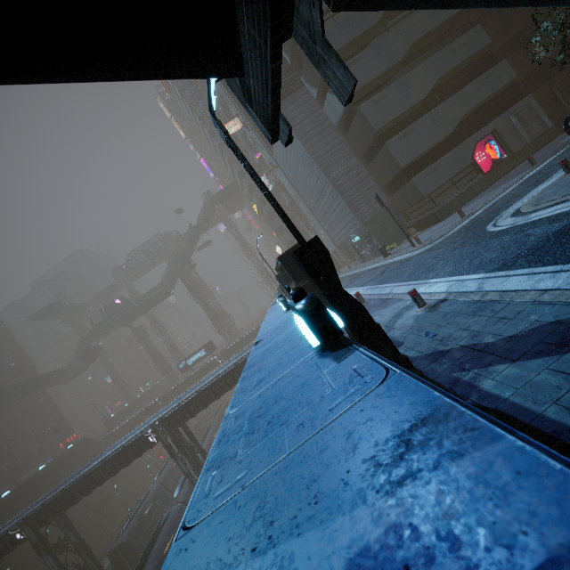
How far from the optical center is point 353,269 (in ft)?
97.9

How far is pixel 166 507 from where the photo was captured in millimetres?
32281

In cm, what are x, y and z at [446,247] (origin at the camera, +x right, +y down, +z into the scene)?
(682, -160, 1202)

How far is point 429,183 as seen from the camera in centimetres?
1911

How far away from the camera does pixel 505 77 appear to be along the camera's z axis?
19641 mm

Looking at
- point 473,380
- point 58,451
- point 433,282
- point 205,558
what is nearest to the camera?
point 205,558

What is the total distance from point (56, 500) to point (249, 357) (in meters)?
31.8

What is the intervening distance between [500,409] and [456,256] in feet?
25.9

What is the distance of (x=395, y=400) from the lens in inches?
41.3

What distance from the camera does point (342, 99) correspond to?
188 inches

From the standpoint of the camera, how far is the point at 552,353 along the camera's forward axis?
3514mm

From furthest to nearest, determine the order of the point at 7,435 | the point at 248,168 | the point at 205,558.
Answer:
the point at 7,435 > the point at 248,168 > the point at 205,558

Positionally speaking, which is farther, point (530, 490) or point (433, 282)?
point (433, 282)

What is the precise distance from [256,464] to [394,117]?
22.9 metres

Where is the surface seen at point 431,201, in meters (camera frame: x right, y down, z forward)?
(10.09, -5.73, 19.62)

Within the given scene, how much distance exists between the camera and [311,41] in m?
4.55

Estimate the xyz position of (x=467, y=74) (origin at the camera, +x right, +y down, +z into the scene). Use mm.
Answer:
(13410, -15509, 20984)

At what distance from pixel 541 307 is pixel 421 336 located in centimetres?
217

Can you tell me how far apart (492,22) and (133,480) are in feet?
254

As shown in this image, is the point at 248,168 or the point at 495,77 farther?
the point at 495,77

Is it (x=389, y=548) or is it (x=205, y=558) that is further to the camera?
(x=205, y=558)

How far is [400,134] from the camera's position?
19.2 m

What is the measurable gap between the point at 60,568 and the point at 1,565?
15.3 meters
